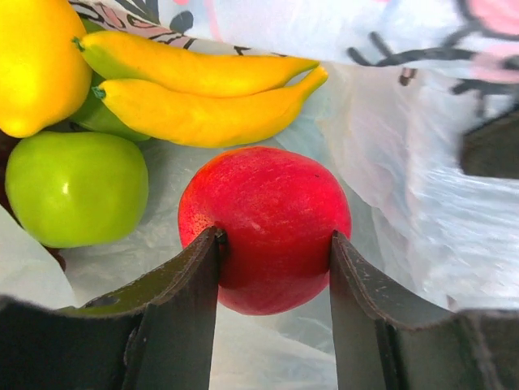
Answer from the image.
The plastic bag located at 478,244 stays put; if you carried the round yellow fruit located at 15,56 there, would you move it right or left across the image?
Right
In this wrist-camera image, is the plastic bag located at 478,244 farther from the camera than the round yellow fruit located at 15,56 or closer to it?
Closer
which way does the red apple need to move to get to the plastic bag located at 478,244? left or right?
Right
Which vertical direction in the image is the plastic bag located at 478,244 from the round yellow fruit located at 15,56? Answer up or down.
Down
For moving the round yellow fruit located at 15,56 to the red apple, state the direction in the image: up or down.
Down
